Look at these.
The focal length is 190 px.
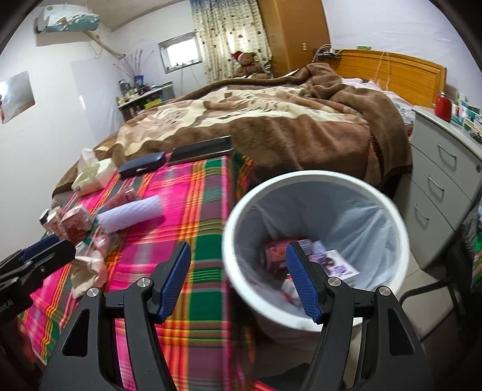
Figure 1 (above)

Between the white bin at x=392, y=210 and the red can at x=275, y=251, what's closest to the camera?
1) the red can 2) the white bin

2

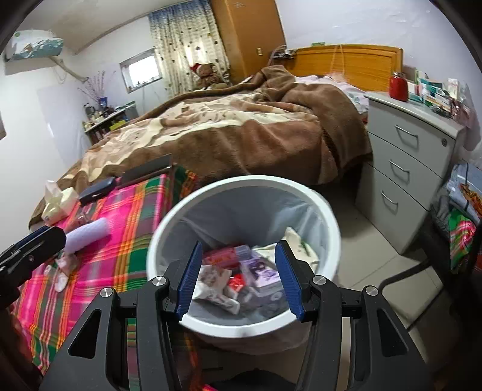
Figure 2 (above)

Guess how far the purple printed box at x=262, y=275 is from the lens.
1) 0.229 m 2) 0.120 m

1

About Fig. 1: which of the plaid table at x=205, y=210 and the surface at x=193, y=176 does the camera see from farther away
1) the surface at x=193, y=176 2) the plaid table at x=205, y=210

1

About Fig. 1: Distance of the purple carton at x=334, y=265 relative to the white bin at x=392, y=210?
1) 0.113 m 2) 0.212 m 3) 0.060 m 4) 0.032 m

1

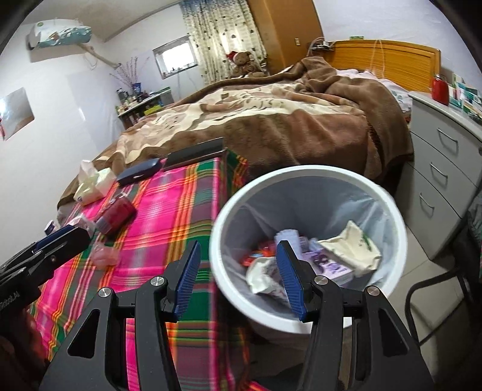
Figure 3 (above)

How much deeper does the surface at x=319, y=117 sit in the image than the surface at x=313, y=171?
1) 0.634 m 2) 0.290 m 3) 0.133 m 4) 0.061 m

2

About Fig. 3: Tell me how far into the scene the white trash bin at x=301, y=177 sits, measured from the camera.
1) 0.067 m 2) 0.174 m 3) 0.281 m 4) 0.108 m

3

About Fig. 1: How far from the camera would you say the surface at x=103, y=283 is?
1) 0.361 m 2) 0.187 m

2

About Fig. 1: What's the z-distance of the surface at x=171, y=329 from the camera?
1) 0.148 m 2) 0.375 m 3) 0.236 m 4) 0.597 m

1

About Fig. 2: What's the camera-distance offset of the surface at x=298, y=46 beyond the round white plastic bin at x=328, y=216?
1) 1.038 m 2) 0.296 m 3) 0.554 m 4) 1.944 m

1

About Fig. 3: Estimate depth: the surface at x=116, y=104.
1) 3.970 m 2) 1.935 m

2

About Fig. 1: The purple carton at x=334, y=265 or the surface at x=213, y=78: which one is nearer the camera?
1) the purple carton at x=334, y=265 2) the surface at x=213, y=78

1

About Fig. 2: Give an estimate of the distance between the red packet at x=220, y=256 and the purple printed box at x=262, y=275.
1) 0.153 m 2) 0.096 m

2

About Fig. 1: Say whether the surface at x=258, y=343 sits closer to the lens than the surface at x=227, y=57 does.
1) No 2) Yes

2

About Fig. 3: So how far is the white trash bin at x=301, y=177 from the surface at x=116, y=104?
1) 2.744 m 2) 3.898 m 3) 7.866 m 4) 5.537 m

1

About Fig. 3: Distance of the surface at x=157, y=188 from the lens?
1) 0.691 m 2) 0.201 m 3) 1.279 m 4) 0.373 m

4

